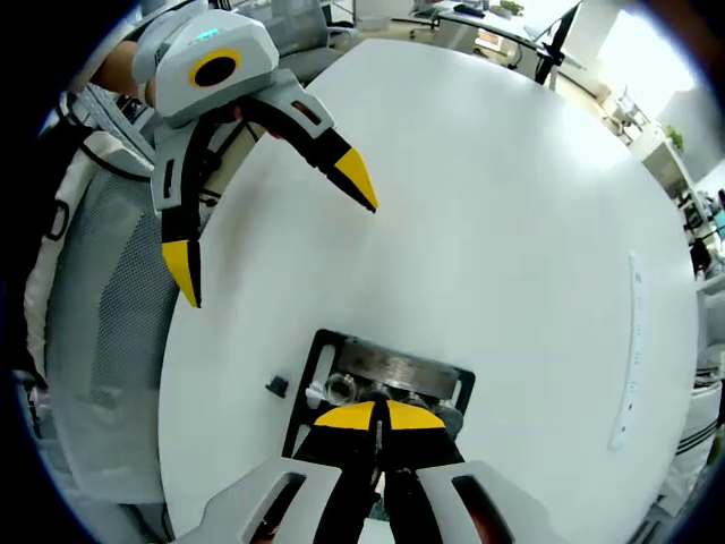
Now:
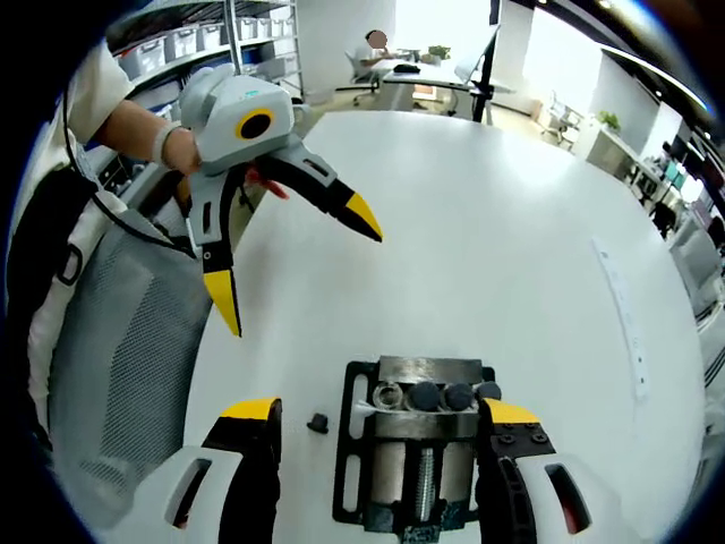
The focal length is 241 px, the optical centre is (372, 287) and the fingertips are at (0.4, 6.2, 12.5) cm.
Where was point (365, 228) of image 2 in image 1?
[356, 194]
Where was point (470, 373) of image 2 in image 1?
[443, 383]
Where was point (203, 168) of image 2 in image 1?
[166, 120]
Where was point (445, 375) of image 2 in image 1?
[415, 379]
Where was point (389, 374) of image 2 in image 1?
[349, 364]
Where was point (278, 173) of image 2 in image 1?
[262, 117]
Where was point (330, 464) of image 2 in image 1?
[282, 427]
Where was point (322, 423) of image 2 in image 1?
[280, 387]
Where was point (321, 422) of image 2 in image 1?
[279, 386]
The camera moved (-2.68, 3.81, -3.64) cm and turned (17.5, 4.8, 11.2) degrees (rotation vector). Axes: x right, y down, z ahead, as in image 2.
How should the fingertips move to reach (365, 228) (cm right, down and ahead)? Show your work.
Match in image 1: (356, 194)
Lens distortion: too large to triangulate
Depth by eye ≈ 21.8 cm
Right of the camera ≈ -0.7 cm
Down from the camera ≈ -5.5 cm
Offset = (right, down, depth) − fingertips = (-0.7, -5.5, 21.8) − (0.4, 6.2, 12.5) = (-1.1, -11.7, 9.3) cm
Between the fingers? no
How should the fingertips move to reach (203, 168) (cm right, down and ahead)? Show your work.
Match in image 1: (166, 120)
Lens distortion: too large to triangulate
Depth by eye ≈ 13.3 cm
Right of the camera ≈ -12.9 cm
Down from the camera ≈ -9.1 cm
Offset = (right, down, depth) − fingertips = (-12.9, -9.1, 13.3) − (0.4, 6.2, 12.5) = (-13.3, -15.3, 0.8) cm
Between the fingers? no
